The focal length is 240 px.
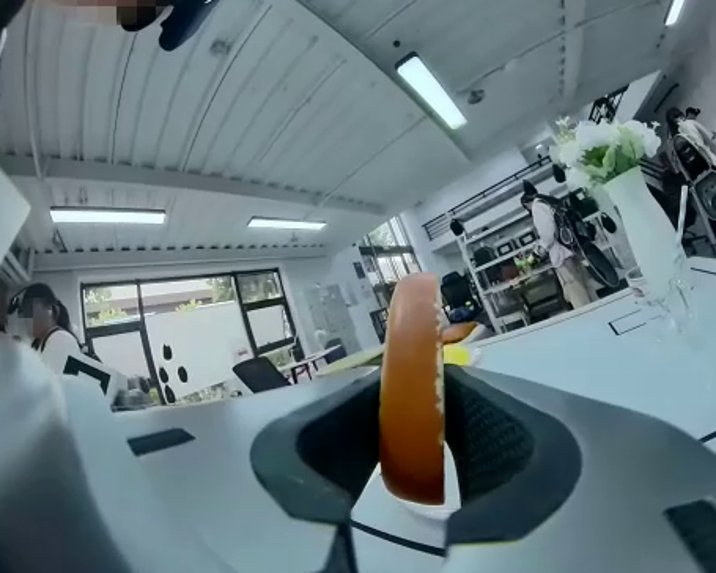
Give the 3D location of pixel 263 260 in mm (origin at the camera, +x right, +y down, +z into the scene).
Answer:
(-1890, -479, 4756)

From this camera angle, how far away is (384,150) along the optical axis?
2740 millimetres

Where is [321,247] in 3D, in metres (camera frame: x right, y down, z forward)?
(-0.835, -0.859, 5.434)

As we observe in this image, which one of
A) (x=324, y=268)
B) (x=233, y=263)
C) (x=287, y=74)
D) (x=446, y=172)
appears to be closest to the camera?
(x=287, y=74)

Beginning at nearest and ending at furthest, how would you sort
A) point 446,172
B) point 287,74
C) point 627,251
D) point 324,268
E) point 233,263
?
1. point 287,74
2. point 627,251
3. point 446,172
4. point 233,263
5. point 324,268

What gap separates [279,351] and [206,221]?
2.621 meters

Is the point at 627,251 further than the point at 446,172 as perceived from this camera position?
No

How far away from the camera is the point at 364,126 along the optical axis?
89.07 inches

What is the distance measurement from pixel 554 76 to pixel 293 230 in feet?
15.705

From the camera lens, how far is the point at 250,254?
4.435 meters

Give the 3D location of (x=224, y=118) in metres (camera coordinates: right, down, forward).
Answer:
(-1.250, -1.376, 1.719)

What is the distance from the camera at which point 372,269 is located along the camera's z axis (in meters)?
5.758

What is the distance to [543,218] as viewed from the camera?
1.550 metres

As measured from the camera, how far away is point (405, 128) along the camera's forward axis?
239.9cm

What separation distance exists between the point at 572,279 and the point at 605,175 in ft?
6.303

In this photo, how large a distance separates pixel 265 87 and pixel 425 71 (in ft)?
4.262

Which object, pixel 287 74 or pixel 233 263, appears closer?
pixel 287 74

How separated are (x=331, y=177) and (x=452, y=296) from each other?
2633 mm

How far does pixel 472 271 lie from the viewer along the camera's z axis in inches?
120.77

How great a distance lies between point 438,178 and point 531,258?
234.5cm

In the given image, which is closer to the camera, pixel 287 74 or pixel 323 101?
pixel 287 74

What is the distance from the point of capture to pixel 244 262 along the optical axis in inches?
178.77

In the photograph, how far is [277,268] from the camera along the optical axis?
16.045 feet
